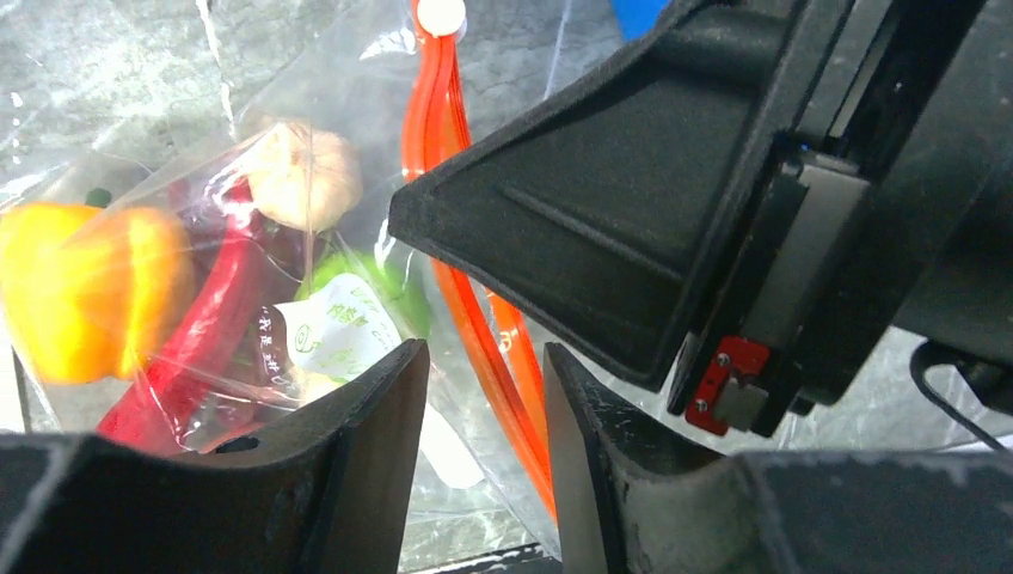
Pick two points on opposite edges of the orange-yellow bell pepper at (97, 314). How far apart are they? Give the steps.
Real size ≈ 7.3 cm
Edge pixels: (97, 208), (97, 378)
Size in the image = 378 - 208 = 170 px
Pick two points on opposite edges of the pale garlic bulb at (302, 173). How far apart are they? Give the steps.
Real size ≈ 4.6 cm
Edge pixels: (284, 223), (319, 131)
Size in the image = sqrt((319 - 284)^2 + (223 - 131)^2) = 98 px
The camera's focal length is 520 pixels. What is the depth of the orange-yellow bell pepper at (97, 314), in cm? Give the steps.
Depth = focal length * real size / size in the image = 520 * 7.3 / 170 = 22.3 cm
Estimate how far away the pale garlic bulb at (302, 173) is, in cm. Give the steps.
Depth = focal length * real size / size in the image = 520 * 4.6 / 98 = 24.4 cm
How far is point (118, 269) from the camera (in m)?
0.218
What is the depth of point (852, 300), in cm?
7.3
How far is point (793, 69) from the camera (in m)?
0.074
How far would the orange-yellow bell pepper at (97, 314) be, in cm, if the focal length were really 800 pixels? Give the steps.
Depth = focal length * real size / size in the image = 800 * 7.3 / 170 = 34.4 cm
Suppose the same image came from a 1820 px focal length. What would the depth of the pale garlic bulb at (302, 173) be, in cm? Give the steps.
Depth = focal length * real size / size in the image = 1820 * 4.6 / 98 = 85.4 cm
